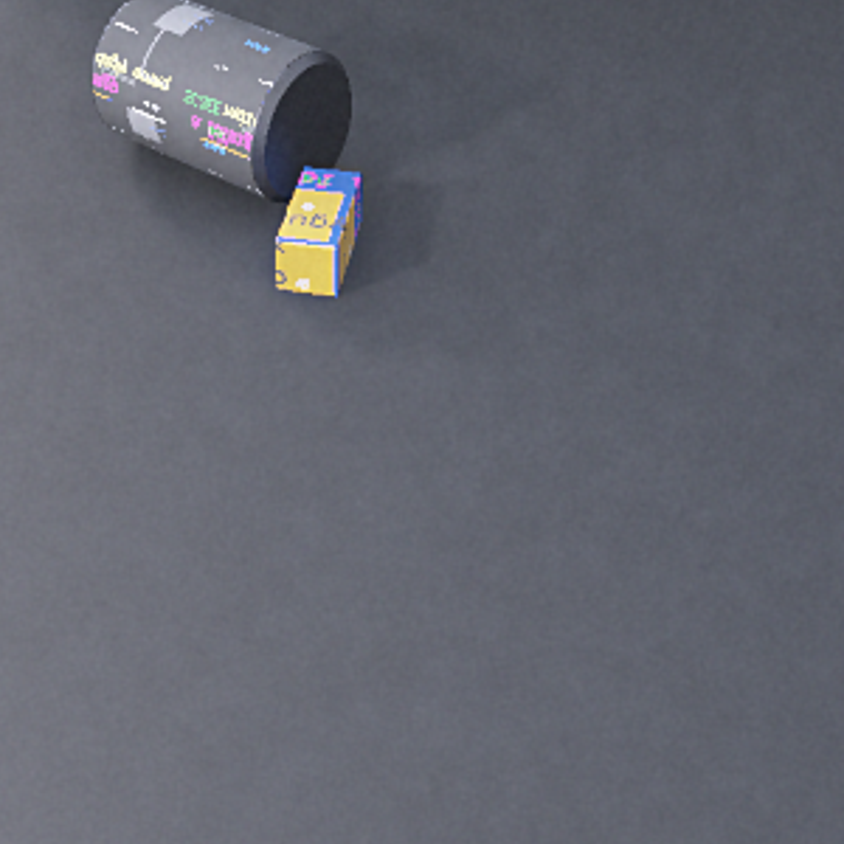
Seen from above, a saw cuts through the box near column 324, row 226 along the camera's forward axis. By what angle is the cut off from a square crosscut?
82 degrees
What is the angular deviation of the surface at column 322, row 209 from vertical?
90 degrees
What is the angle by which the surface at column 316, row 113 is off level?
90 degrees
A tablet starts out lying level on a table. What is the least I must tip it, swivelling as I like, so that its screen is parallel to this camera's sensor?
50 degrees
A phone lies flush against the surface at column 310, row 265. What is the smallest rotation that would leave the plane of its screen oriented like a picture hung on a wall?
0 degrees
